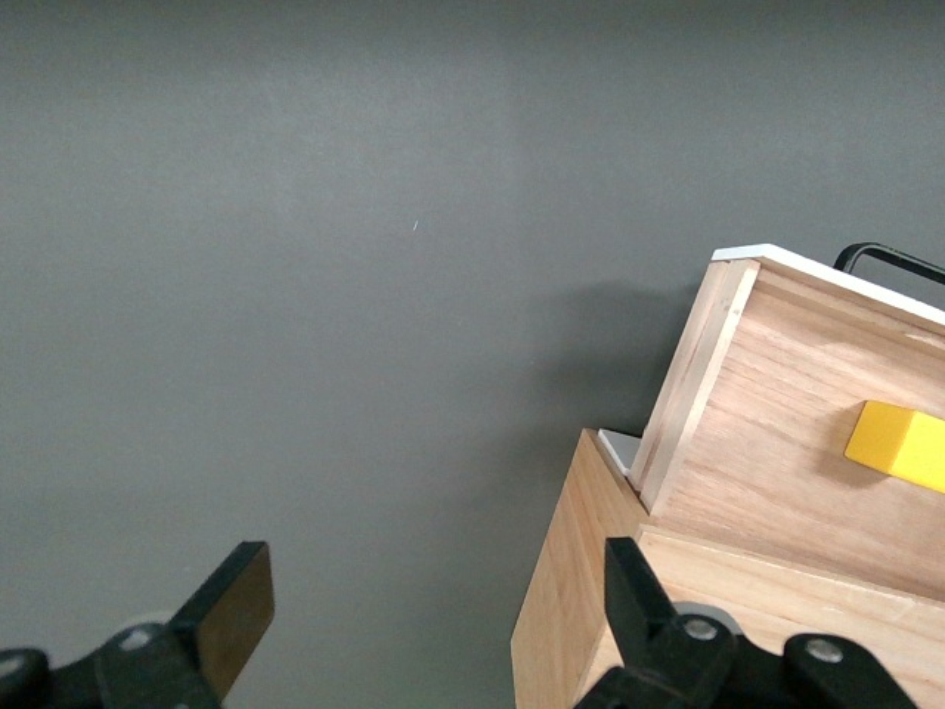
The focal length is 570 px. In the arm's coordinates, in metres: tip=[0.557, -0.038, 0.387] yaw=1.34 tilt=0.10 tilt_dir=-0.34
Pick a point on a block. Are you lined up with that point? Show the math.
Block: at (898, 443)
Spot straight below the gripper: (470, 350)
Gap right in the picture ≈ 0.306 m
Gap up in the picture ≈ -0.045 m
Picture right, in the arm's axes = (cos(yaw), sin(yaw)) = (cos(1.34), sin(1.34)) = (0.229, 0.973)
Picture up, in the arm's axes = (-sin(yaw), cos(yaw)) = (-0.973, 0.229)
Move = gap right × picture right + gap up × picture up = 0.306 × (0.229, 0.973) + (-0.045) × (-0.973, 0.229) = (0.114, 0.287) m
New position = tip + move = (0.557, -0.038) + (0.114, 0.287) = (0.671, 0.249) m
Distance to move = √(0.114² + 0.287²) = 0.309 m
Lined up (within 0.02 m)? 0.309 ≥ 0.02, so no
